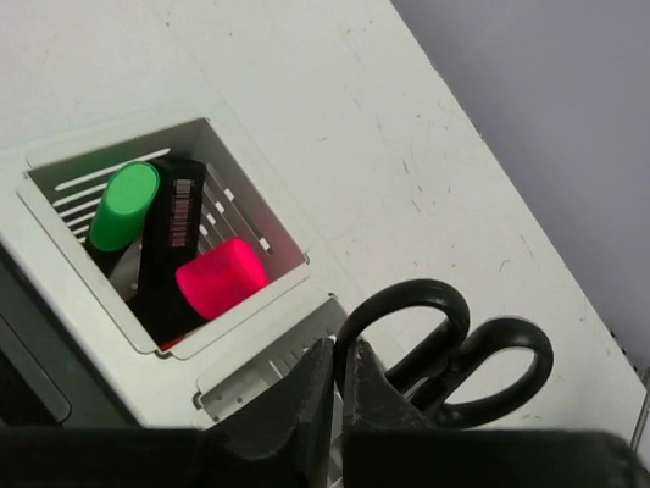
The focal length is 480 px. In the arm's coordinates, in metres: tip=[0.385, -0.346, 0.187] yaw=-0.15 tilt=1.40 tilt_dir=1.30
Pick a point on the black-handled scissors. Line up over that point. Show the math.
Black-handled scissors: pixel (445, 359)
Going straight down, the gripper lands at: (175, 438)
Error right in the image ≈ 0.021 m
Error up in the image ≈ -0.005 m (measured parallel to the ground, though from here the point appears above the landing spot)
Image right, in the arm's axes = (cos(yaw), sin(yaw)) = (cos(-0.15), sin(-0.15)) = (0.989, -0.149)
Image up, in the arm's axes = (-sin(yaw), cos(yaw)) = (0.149, 0.989)
Move = error right × image right + error up × image up = 0.021 × (0.989, -0.149) + (-0.005) × (0.149, 0.989) = (0.020, -0.008) m
Goal = tip + move = (0.385, -0.346) + (0.020, -0.008) = (0.405, -0.354) m
Length of the move = √(0.020² + (-0.008)²) = 0.022 m
Lined up before moving (within 0.02 m)? 0.022 ≥ 0.02, so no
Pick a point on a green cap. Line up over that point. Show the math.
Green cap: pixel (131, 189)
Going straight down, the gripper lands at: (175, 438)
Error right in the image ≈ -0.067 m
Error up in the image ≈ 0.060 m
Image right, in the arm's axes = (cos(yaw), sin(yaw)) = (cos(-0.15), sin(-0.15)) = (0.989, -0.149)
Image up, in the arm's axes = (-sin(yaw), cos(yaw)) = (0.149, 0.989)
Move = error right × image right + error up × image up = -0.067 × (0.989, -0.149) + 0.060 × (0.149, 0.989) = (-0.057, 0.069) m
Goal = tip + move = (0.385, -0.346) + (-0.057, 0.069) = (0.328, -0.277) m
Length of the move = √((-0.057)² + 0.069²) = 0.089 m
Lined up before moving (within 0.02 m)? 0.089 ≥ 0.02, so no
